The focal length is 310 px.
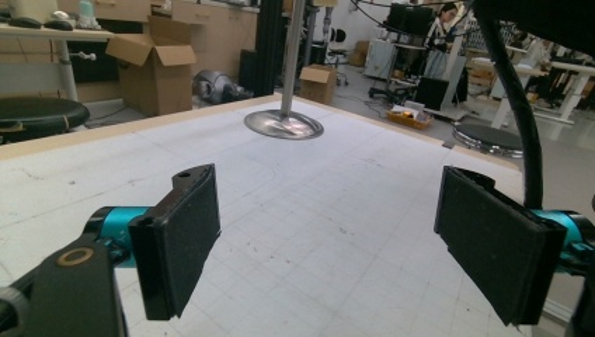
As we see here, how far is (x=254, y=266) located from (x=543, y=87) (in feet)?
17.572

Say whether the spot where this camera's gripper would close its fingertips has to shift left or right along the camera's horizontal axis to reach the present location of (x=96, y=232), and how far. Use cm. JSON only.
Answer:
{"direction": "left", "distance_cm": 6.0}

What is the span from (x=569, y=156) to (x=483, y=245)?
3652 millimetres

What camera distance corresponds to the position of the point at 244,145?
462 mm

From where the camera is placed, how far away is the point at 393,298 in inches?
9.37

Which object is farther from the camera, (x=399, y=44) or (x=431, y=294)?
(x=399, y=44)

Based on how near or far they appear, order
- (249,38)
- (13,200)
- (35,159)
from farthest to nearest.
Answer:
(249,38), (35,159), (13,200)

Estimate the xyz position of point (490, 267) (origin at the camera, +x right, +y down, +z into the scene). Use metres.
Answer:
(0.048, 0.025, 0.075)

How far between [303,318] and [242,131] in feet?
1.168

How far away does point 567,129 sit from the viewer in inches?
147.42

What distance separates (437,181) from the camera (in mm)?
442

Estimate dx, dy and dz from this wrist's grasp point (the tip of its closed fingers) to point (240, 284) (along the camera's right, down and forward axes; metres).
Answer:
(-0.053, 0.080, 0.116)

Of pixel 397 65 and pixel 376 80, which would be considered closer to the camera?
pixel 397 65

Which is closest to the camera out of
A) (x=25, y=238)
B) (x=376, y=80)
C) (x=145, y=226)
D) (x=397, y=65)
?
(x=145, y=226)

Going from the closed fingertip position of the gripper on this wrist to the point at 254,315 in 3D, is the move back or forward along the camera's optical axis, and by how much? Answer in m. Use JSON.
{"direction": "forward", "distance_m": 0.095}

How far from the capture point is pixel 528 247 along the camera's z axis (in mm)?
63

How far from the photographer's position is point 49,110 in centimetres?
99.1

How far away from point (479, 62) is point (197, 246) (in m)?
3.510

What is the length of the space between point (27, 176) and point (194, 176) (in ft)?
1.113

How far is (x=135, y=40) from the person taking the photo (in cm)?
207.4

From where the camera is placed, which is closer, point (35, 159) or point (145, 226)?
point (145, 226)

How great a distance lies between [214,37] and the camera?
115.53 inches

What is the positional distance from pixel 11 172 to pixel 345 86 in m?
3.887

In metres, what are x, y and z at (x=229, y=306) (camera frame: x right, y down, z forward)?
(-0.048, 0.097, 0.212)

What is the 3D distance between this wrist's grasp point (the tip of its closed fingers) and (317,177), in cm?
28.9

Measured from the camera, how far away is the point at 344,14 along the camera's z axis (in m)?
3.997

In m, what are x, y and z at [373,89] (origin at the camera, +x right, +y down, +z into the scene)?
(0.918, -0.950, 3.662)
